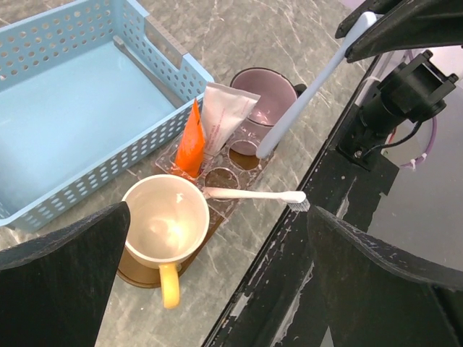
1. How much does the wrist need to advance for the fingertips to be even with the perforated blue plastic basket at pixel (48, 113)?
24.8 cm
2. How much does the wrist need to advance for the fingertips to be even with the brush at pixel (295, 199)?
6.2 cm
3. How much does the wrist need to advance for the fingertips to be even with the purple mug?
27.3 cm
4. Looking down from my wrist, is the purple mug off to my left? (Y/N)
N
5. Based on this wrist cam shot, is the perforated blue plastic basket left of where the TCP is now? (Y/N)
Y
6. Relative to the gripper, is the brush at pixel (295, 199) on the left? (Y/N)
N
